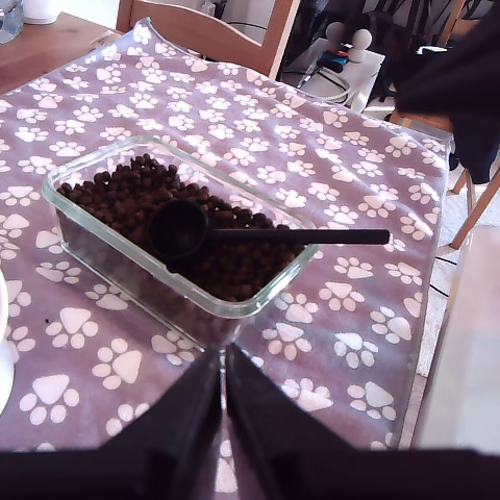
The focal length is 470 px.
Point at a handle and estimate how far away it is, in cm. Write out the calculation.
Pixel: (306, 236)
Edges: (211, 236), (390, 236)
Size in pixels = 390 - 211 = 179 px
Real size ~ 11.9 cm
Distance from the camera = focal length * real size / size in pixels = 470 * 11.9 / 179 = 31.2 cm
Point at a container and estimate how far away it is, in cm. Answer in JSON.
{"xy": [211, 320], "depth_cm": 29.1}
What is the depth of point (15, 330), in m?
0.313
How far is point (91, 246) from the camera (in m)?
0.335
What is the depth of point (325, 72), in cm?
187.7
